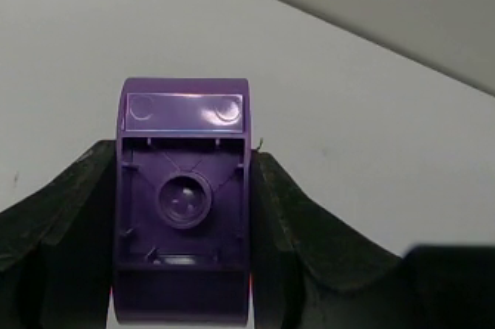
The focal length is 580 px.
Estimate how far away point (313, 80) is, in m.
0.622
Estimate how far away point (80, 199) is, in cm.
10.4
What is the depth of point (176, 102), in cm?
14.2
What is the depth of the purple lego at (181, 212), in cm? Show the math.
Real span ≈ 5.8 cm
Opposite edges: (181, 320), (183, 78)
Span in the image = √((183 − 181)² + (320 − 78)²) = 242 px
Depth = focal length × real span ÷ span in the image = 580 × 5.8 ÷ 242 = 13.9 cm
